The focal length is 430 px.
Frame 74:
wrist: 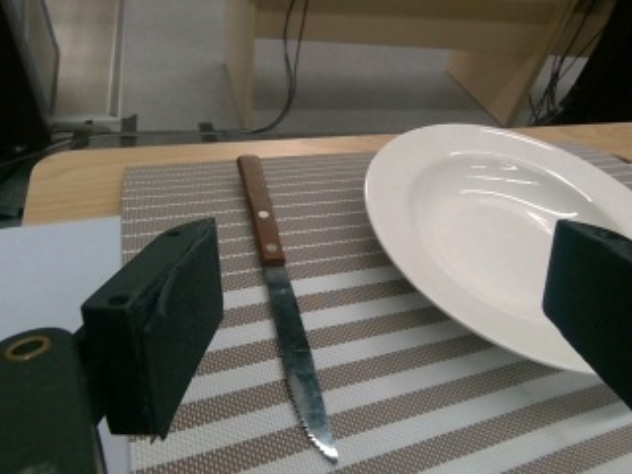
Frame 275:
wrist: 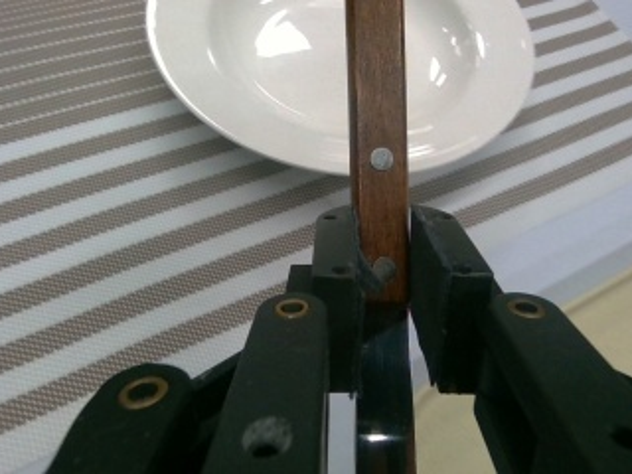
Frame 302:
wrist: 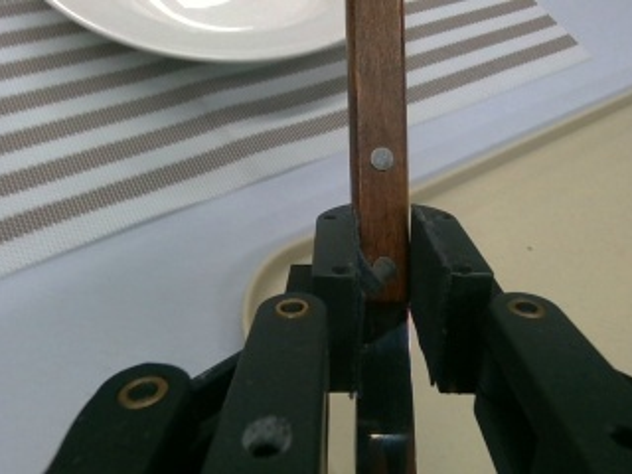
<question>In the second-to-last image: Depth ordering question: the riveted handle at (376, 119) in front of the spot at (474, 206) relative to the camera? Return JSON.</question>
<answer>{"value": true}</answer>
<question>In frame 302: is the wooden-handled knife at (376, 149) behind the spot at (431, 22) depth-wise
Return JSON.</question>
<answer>{"value": false}</answer>
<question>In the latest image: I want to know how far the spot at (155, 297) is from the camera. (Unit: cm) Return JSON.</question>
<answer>{"value_cm": 18.1}</answer>
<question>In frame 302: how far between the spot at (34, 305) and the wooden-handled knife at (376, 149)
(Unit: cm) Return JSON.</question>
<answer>{"value_cm": 15.2}</answer>
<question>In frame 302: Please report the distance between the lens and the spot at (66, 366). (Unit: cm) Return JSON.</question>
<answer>{"value_cm": 16.6}</answer>
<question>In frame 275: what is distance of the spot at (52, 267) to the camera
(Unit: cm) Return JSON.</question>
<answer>{"value_cm": 19.8}</answer>
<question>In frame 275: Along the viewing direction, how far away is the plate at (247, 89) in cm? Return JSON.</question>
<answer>{"value_cm": 23.0}</answer>
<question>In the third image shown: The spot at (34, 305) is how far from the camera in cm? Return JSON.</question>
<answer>{"value_cm": 17.4}</answer>
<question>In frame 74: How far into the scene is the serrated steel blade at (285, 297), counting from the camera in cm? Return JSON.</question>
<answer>{"value_cm": 23.4}</answer>
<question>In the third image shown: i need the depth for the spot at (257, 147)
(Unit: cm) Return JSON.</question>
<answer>{"value_cm": 22.1}</answer>
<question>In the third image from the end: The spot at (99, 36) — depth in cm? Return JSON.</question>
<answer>{"value_cm": 188.0}</answer>
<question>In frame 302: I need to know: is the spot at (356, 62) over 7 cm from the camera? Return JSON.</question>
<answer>{"value": true}</answer>
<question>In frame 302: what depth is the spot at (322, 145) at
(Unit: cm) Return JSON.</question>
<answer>{"value_cm": 22.8}</answer>
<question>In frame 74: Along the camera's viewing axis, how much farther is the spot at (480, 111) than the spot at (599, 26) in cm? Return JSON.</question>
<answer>{"value_cm": 40.1}</answer>
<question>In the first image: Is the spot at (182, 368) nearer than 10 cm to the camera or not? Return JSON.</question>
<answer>{"value": true}</answer>
